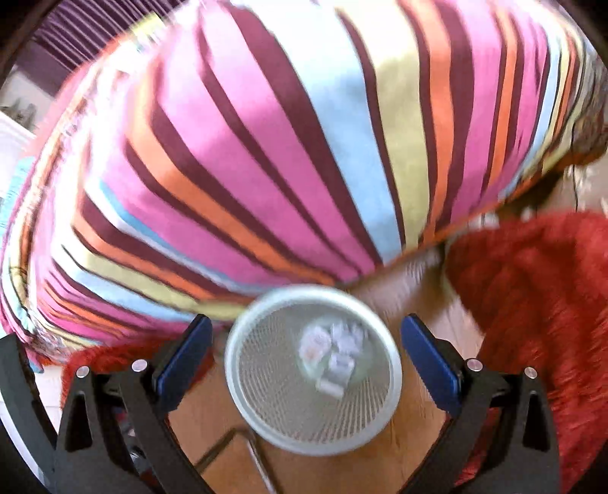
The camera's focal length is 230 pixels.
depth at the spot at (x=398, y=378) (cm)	23.8
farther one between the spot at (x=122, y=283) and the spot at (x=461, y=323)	spot at (x=461, y=323)
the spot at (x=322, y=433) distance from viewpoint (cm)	27.3
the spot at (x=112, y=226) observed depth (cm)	12.5
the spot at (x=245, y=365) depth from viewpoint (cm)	33.0
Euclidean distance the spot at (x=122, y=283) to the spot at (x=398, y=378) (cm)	32.9
